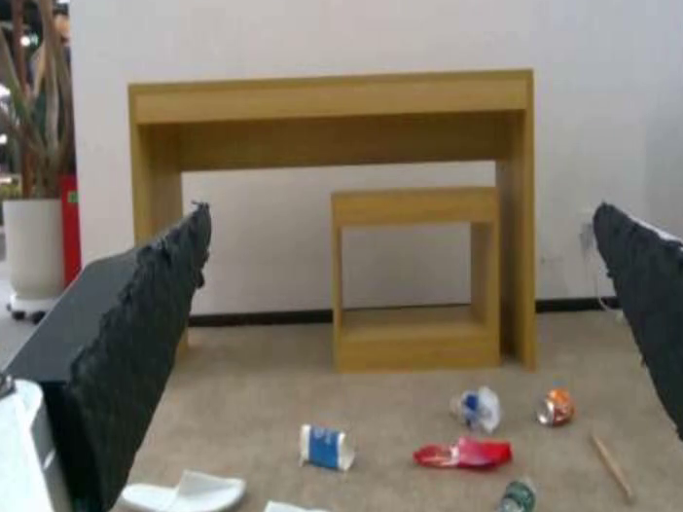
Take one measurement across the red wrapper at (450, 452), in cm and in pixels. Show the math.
Real size ≈ 22.2 cm
Opposite edges: (415, 451), (511, 454)
Size in pixels = √((511 − 415)² + (454 − 451)²) = 96 px
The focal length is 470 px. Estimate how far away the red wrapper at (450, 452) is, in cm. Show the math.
Depth = focal length × real size ÷ size in pixels = 470 × 22.2 ÷ 96 = 108.7 cm
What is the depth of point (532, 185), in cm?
158.1
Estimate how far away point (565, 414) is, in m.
1.25
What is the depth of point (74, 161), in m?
2.52
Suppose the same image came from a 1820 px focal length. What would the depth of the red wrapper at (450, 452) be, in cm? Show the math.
Depth = focal length × real size ÷ size in pixels = 1820 × 22.2 ÷ 96 = 420.9 cm
